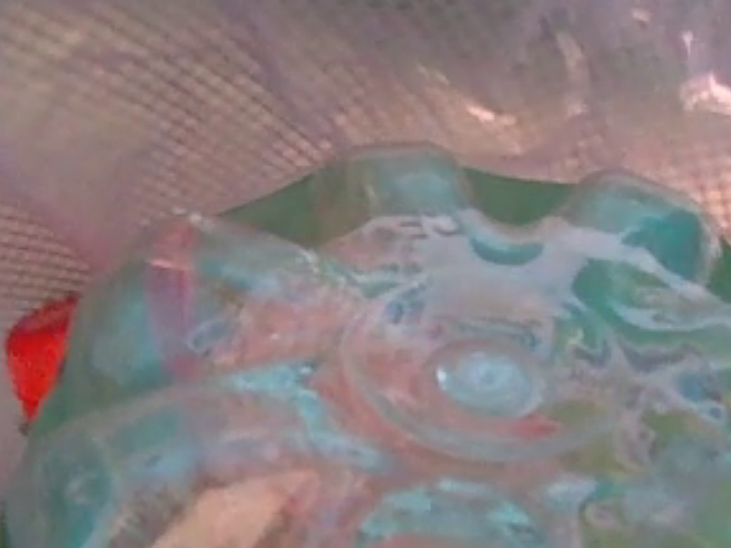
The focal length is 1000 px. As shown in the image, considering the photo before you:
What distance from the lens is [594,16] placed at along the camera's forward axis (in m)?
0.130

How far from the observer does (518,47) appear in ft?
0.456

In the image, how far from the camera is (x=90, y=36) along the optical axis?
0.441 feet

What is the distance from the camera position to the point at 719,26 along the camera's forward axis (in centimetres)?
12.3

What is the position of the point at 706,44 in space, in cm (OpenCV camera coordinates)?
(4.6, -3.0, 12.7)

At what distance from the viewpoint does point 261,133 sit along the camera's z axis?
163mm

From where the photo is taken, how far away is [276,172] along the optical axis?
6.84 inches

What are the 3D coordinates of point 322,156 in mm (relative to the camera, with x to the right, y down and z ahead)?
(-7, -20, 168)

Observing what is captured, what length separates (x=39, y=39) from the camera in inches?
5.17

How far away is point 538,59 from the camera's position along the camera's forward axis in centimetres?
14.1

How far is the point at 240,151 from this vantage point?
6.60 inches

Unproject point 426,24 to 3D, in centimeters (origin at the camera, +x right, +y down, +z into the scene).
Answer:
(0.9, -3.5, 13.8)
